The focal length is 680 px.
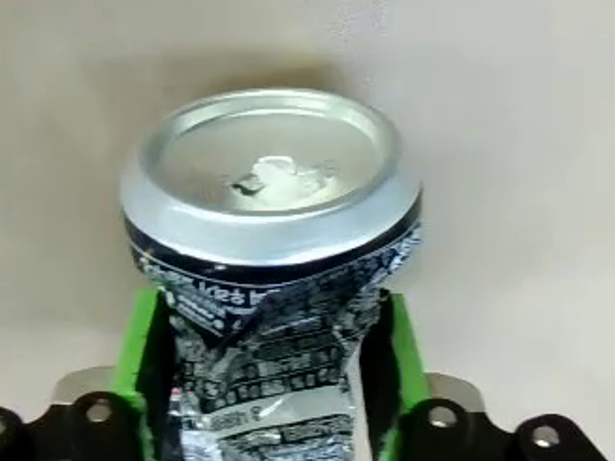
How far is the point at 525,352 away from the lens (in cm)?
19.9

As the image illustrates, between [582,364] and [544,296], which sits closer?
[544,296]

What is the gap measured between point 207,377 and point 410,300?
0.071 meters

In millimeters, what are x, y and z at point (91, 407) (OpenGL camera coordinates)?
(-35, -30, -107)

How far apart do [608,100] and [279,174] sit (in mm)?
91

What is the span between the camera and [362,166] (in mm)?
118

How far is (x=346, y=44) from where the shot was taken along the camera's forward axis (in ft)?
0.443

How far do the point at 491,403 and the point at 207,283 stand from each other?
13.4 centimetres

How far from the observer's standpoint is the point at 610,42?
14.7 centimetres

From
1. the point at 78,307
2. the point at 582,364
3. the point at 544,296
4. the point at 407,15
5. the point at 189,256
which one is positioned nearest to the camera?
the point at 189,256

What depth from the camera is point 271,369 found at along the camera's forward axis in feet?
0.398

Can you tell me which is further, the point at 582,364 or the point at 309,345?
the point at 582,364

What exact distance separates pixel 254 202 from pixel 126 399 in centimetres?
4.0

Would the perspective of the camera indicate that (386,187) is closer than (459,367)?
Yes

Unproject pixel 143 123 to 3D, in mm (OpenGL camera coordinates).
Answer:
(-33, 22, -135)

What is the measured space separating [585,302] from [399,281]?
64 mm

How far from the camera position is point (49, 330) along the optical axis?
16.0cm

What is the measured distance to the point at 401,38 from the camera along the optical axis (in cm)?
13.7

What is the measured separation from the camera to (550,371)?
0.682 ft

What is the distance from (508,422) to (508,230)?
0.081 m

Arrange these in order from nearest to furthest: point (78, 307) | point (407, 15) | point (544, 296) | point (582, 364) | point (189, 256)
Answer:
point (189, 256), point (407, 15), point (78, 307), point (544, 296), point (582, 364)

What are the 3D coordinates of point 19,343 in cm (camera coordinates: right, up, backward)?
(-7.2, -3.0, -16.1)

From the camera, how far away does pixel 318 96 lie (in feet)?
0.427
